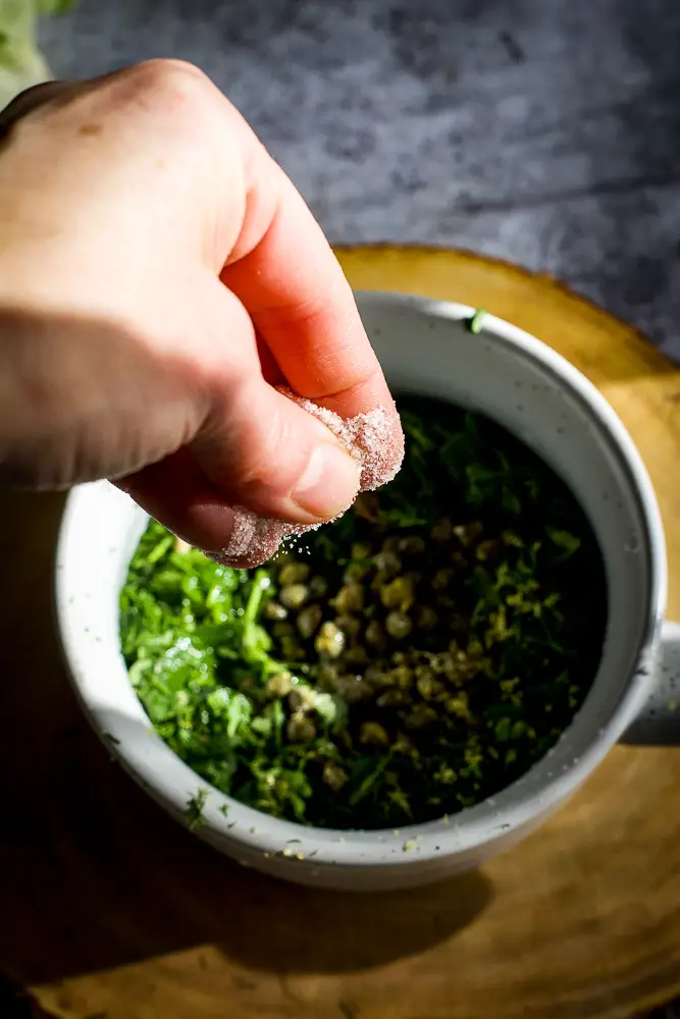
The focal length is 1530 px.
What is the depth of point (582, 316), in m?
0.426
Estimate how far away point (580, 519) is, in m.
0.381
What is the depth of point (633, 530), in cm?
34.4
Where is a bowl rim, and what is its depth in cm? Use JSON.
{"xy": [437, 830], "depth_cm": 32.4}
